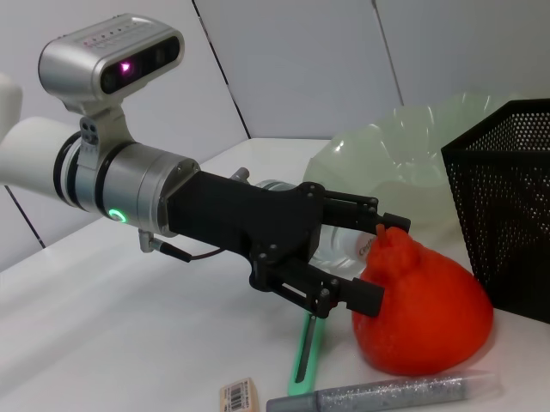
In this picture, how far from the camera is pixel (x=505, y=93)? A rough figure will do. Answer in a sentence. Answer: Pixel (x=505, y=93) sits about 21 in away.
Give me the range from the camera to pixel (x=501, y=86). A rough figure will do. Tell me briefly. Answer: Depth: 21 in.
I'd like the distance from the camera to pixel (x=390, y=346). A rough figure will do. Answer in a sentence. Answer: It's 11 in away.
Is the camera more than 10 in away from pixel (x=143, y=220)? Return a boolean. Answer: true
Work out how far pixel (x=391, y=330) is from the camera's viewpoint. A rough figure will do. Tell me briefly. Answer: 11 in or so.
I'd like to know which is nearer the camera: pixel (x=192, y=390) or pixel (x=461, y=390). Answer in a sentence. Answer: Pixel (x=461, y=390) is nearer the lens.
What is the distance between pixel (x=143, y=220) and pixel (x=192, y=390), measured point to point? A rough figure will do. Tell me briefly. Answer: 5 in or so.
How far is it from pixel (x=390, y=346) over to pixel (x=505, y=93)? A rough figure will do. Tell me briefly. Answer: Estimated: 13 in.
